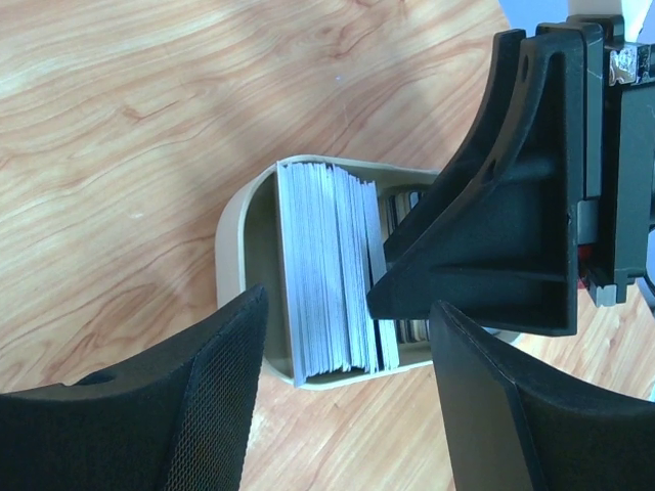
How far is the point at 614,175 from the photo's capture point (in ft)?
0.43

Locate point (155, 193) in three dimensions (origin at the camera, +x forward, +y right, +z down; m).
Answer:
(0.203, -0.077, -0.023)

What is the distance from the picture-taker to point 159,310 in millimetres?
199

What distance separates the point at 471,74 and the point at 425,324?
206 millimetres

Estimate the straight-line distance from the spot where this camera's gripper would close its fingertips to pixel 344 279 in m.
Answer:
0.03

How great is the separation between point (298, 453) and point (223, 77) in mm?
194

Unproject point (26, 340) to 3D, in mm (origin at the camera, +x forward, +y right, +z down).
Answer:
(174, -115, 36)

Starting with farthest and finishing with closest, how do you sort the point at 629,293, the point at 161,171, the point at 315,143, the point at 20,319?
the point at 629,293 → the point at 315,143 → the point at 161,171 → the point at 20,319

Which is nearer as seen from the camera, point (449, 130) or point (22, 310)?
point (22, 310)

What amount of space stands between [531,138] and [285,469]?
0.619 ft

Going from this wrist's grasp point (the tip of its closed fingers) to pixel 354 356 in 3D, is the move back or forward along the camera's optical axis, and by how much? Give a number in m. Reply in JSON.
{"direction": "forward", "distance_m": 0.032}

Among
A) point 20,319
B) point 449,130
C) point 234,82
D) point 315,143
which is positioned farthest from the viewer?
point 449,130

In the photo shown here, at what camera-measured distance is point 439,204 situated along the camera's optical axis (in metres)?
0.20

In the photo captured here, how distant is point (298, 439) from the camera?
0.23 metres

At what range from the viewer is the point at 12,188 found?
17.7cm

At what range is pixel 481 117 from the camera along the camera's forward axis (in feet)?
0.60

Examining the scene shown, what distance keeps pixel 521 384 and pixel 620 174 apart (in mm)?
90

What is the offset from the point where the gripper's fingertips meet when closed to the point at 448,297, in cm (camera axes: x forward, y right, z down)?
(2.5, 4.1, 0.1)

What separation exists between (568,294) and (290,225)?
105 millimetres

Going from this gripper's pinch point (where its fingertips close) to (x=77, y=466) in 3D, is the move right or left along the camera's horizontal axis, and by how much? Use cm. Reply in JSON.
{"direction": "left", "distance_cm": 3.7}

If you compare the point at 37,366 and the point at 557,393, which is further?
the point at 37,366

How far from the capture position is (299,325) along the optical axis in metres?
0.17

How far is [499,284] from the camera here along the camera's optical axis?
0.545 feet

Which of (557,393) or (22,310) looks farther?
(22,310)

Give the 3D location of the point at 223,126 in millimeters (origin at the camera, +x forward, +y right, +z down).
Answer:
(223, -51, -59)

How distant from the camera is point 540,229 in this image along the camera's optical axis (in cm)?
15.4
